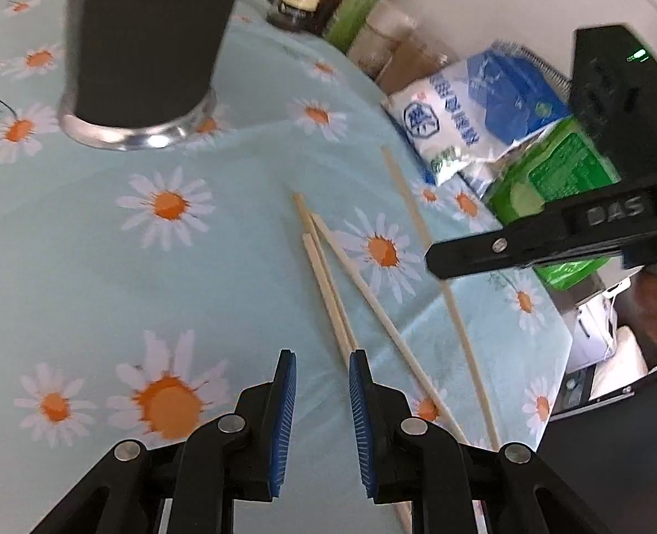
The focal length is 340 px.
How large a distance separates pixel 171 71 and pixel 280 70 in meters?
0.155

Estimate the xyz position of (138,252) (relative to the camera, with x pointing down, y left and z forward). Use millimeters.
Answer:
(-8, 93, 148)

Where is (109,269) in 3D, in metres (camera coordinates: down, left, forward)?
(0.000, 0.103, 0.137)

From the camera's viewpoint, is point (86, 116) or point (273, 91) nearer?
point (86, 116)

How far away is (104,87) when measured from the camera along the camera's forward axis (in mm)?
139

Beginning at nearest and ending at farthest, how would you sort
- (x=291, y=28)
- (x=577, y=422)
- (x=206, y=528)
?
(x=206, y=528)
(x=291, y=28)
(x=577, y=422)

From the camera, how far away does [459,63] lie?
10.98 inches

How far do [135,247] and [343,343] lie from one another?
0.378 feet

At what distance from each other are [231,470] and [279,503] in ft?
0.254

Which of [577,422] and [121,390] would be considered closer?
[121,390]

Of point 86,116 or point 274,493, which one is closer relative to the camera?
point 274,493

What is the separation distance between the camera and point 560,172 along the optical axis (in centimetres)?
26.3

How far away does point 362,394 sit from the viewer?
93mm

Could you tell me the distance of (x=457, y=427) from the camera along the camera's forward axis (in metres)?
0.175

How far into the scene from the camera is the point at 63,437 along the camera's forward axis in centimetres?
9.3

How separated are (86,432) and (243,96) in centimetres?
24.7

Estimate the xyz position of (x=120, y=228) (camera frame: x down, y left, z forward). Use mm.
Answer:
(-20, 105, 149)

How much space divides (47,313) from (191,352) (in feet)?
0.237

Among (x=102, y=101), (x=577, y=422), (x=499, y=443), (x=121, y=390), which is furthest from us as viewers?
(x=577, y=422)

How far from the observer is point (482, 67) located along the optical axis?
27.1cm

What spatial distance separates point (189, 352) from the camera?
0.138 meters

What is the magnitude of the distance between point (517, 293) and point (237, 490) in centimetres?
28.5

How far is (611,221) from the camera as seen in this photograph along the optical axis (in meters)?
0.085
